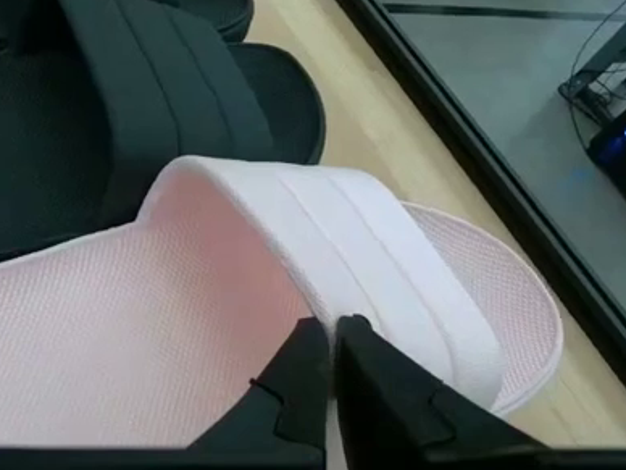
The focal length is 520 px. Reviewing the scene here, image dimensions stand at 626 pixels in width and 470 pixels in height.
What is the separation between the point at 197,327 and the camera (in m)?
0.15

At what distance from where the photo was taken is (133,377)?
0.14 meters

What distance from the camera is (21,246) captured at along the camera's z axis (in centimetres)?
15.2

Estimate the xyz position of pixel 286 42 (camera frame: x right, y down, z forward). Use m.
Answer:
(-0.021, -0.142, 0.389)

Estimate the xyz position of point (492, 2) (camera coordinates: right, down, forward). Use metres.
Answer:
(0.927, -1.206, 2.790)

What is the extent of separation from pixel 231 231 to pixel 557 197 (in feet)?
6.75

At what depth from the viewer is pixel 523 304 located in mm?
188

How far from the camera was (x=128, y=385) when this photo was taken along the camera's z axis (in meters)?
0.14

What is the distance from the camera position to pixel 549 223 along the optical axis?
360 millimetres

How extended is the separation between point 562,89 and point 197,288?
2.73 meters

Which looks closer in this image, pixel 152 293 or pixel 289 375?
pixel 289 375

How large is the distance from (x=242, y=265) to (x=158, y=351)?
0.115ft

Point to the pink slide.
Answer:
[292, 306]

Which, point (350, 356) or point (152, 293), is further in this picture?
point (152, 293)

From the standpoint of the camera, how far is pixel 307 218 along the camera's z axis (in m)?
0.14

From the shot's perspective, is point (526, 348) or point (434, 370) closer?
point (434, 370)

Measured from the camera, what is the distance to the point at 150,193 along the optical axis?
163 millimetres

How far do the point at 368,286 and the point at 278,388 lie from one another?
2.42 inches
